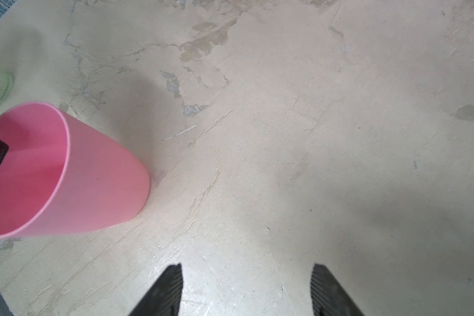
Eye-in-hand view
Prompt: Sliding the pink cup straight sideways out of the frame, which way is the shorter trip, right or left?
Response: left

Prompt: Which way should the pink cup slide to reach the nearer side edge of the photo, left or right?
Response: left

